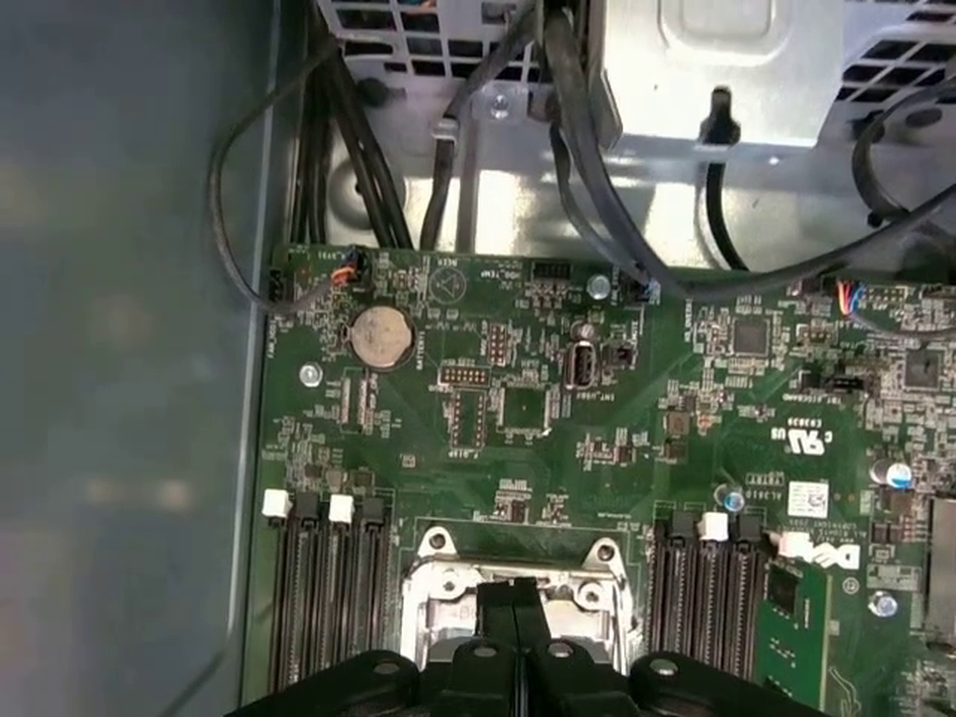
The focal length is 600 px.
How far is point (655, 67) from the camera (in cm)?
11.8
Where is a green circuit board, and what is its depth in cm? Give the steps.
Position in the image: (535, 407)
Opposite edges: (260, 449), (931, 508)
Size in pixels = sqrt((931 - 260)^2 + (508 - 449)^2) = 674 px
Real size: about 22.5 cm
Depth = focal length * real size / size in pixels = 600 * 22.5 / 674 = 20.0 cm
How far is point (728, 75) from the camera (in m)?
0.117
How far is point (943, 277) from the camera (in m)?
0.206
